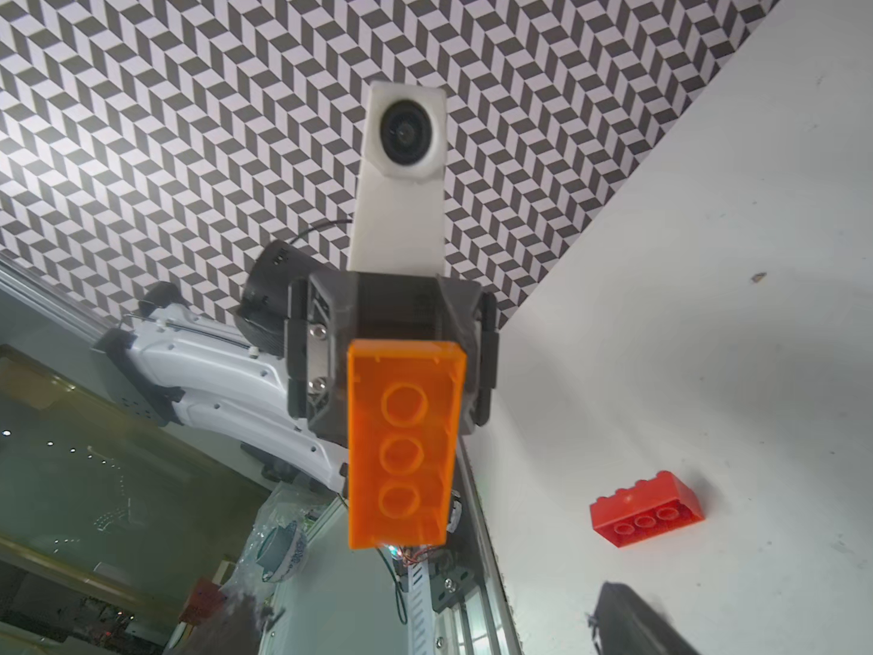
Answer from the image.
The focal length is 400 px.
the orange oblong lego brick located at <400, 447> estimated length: 6.2 cm
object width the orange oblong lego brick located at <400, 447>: 3.1 cm
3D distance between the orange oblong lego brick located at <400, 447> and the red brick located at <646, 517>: 22.8 cm
